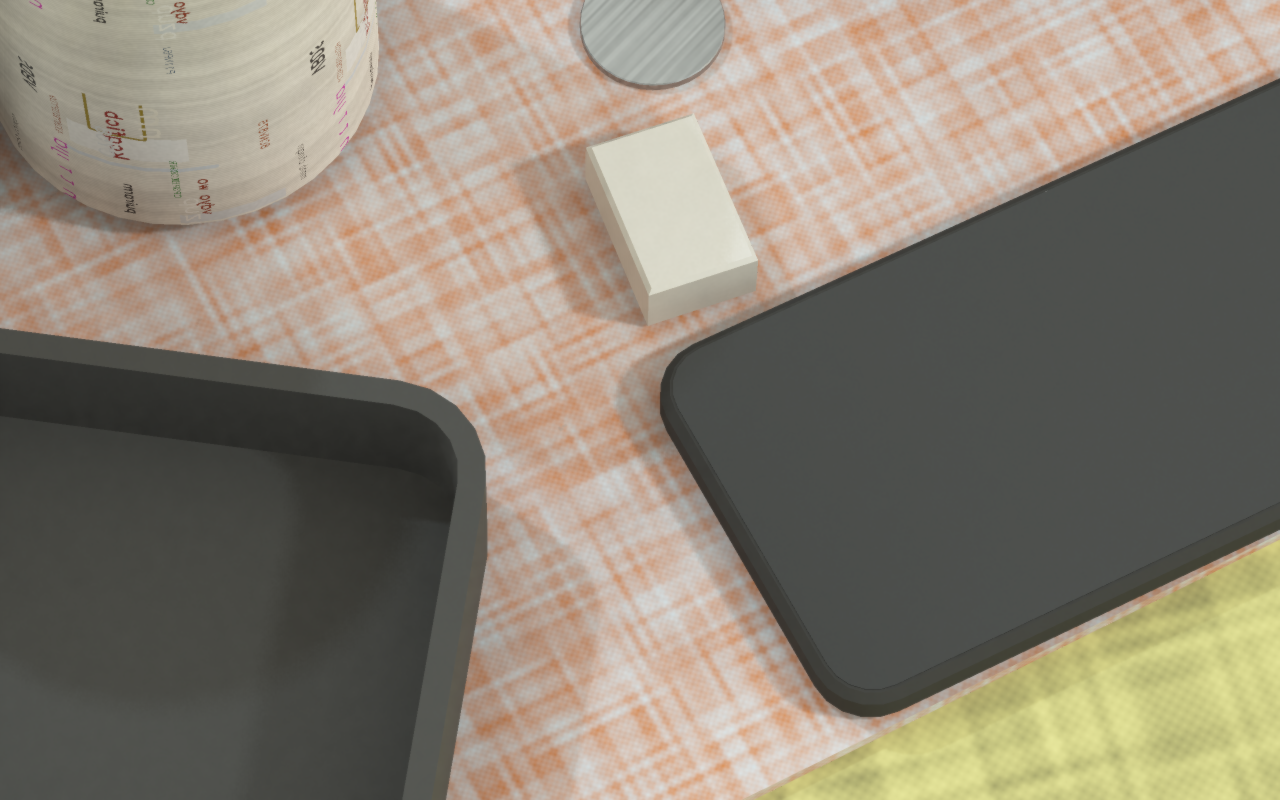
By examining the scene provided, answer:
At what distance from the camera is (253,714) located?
791 mm

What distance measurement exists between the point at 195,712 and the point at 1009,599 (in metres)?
0.133

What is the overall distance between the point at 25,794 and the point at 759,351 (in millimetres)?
141

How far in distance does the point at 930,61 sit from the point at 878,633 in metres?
0.113

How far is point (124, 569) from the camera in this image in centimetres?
80.2

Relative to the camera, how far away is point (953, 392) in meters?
0.813

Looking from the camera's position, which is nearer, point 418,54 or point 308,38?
point 308,38

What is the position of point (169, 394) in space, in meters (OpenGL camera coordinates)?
(-0.076, 0.001, -0.798)

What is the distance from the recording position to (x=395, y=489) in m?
0.809

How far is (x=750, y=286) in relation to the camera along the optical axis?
827 mm

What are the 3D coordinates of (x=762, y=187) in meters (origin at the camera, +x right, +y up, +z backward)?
(0.021, 0.036, -0.840)

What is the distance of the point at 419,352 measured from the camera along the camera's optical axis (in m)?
0.824

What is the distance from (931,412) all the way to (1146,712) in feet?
0.199

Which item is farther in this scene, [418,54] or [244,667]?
[418,54]

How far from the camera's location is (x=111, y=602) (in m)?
0.799

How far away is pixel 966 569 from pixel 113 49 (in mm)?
161

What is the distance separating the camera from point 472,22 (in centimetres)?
85.4

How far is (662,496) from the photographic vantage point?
813 millimetres

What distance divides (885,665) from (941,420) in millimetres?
45

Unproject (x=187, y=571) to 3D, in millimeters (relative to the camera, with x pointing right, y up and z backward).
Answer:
(-74, -28, -802)
